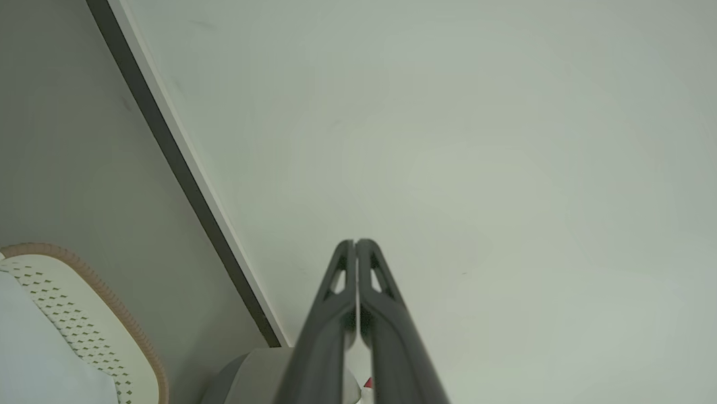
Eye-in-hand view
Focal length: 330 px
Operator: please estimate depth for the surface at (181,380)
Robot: around 638 millimeters
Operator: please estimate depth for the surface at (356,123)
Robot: around 641 millimeters
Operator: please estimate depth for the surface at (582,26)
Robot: around 539 millimeters
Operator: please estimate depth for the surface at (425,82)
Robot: around 597 millimeters
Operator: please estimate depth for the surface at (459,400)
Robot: around 1080 millimeters
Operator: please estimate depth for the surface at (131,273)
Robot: around 569 millimeters
